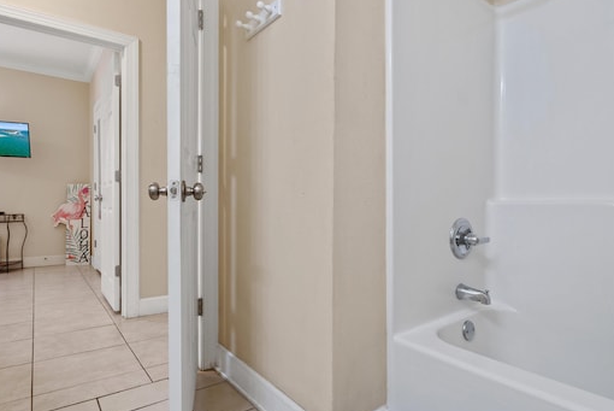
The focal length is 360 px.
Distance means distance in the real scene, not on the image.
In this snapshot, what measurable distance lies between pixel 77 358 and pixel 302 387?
4.69ft

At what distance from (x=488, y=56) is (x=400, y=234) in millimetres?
981

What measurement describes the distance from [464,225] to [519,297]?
39 centimetres

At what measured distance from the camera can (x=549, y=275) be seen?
4.53 feet

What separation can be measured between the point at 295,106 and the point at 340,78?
0.22 m

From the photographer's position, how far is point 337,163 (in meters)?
1.09

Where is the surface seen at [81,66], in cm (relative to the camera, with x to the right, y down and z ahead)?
(-289, -179, 487)

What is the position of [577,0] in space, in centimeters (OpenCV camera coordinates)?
(107, -81, 134)

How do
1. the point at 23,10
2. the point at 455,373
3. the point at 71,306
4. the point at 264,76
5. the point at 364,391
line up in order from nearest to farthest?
the point at 455,373
the point at 364,391
the point at 264,76
the point at 23,10
the point at 71,306

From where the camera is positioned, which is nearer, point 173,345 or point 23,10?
point 173,345

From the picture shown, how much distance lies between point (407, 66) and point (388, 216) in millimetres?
531

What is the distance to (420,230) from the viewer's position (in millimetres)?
1289

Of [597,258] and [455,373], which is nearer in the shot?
[455,373]

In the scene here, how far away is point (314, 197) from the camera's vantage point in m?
1.16

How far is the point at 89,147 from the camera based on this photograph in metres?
5.24

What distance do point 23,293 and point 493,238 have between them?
386 cm

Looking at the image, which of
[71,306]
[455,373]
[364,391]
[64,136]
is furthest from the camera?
[64,136]

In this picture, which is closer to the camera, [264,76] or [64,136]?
[264,76]

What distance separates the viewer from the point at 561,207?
4.45 ft

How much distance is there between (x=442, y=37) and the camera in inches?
53.7

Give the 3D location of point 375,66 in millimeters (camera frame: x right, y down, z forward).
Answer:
(228, -457, 1173)

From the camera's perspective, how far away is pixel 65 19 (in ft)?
8.08

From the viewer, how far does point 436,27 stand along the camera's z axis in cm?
134
